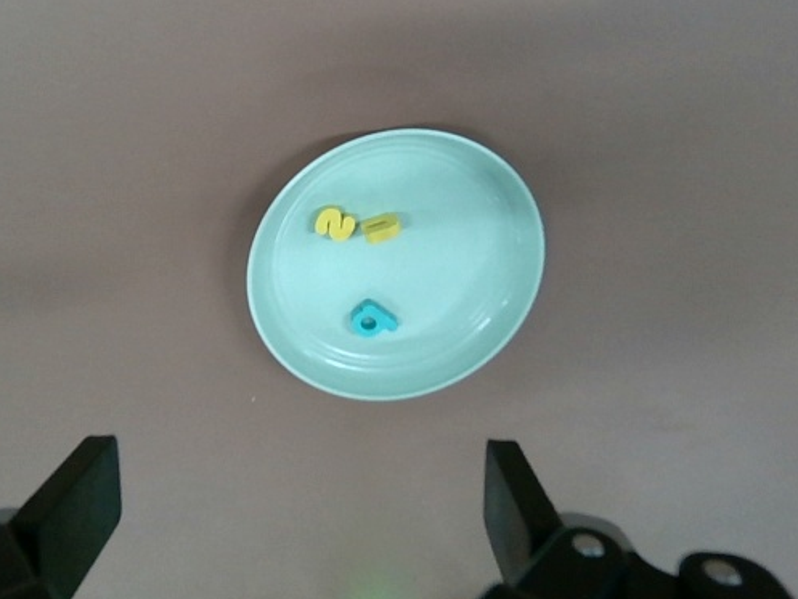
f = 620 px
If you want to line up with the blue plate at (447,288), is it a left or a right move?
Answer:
Right
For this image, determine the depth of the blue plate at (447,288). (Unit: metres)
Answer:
Approximately 0.44 meters
